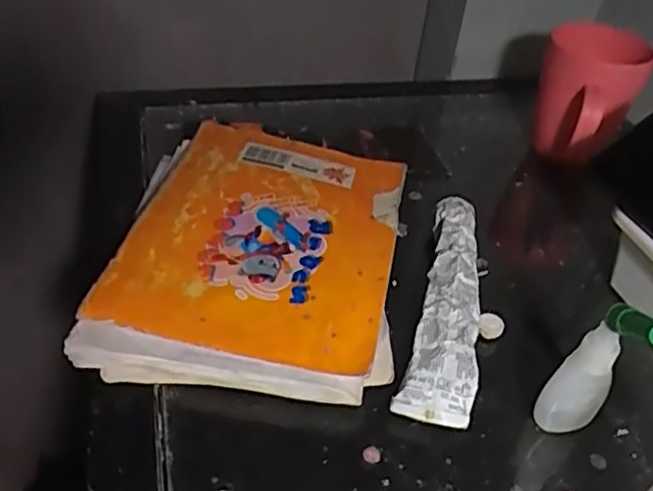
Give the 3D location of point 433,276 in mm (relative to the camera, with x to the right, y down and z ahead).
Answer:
(66, 19, 392)

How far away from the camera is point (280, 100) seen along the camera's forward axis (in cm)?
59.3

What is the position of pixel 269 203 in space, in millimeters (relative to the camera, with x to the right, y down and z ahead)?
(-38, -28, 424)

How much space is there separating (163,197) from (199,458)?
6.56 inches

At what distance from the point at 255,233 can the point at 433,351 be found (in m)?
0.13

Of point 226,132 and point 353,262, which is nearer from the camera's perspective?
point 353,262

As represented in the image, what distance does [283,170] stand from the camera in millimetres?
454

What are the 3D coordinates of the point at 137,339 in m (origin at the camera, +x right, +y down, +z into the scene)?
(-0.100, 0.050, 0.337)

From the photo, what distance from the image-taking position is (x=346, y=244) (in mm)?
403

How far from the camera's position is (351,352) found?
0.34m

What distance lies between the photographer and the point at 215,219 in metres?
0.41

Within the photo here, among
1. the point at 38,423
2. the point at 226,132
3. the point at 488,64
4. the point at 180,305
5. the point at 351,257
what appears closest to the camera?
the point at 180,305

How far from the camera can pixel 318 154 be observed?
47.7cm

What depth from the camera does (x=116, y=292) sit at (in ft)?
1.18

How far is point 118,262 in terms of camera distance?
1.216ft

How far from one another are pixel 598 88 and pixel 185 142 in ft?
1.01

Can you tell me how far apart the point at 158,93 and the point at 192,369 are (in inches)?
12.84

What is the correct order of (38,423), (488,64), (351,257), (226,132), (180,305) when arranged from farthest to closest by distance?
1. (38,423)
2. (488,64)
3. (226,132)
4. (351,257)
5. (180,305)

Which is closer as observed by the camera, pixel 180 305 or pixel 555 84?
pixel 180 305

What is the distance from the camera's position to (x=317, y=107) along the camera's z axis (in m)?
0.58

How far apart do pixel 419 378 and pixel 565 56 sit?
29.0 centimetres

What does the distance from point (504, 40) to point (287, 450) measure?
19.37 inches

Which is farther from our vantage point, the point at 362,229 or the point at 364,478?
the point at 362,229
